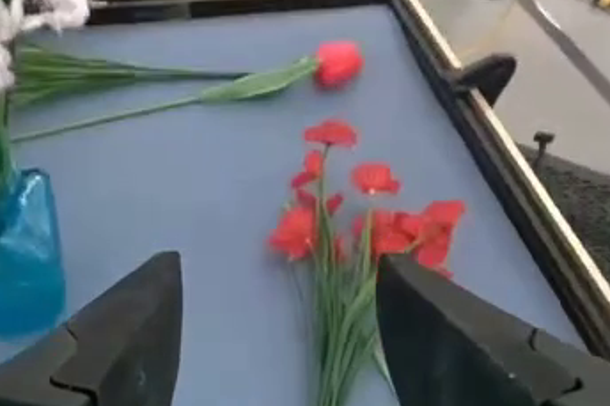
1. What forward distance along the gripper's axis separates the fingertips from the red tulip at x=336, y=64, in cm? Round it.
41
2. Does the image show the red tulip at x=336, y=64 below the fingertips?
no
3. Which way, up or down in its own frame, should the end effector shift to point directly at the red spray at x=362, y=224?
down
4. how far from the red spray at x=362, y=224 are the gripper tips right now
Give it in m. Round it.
0.31
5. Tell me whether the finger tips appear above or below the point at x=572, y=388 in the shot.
above
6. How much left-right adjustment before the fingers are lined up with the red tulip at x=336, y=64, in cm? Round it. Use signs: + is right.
8
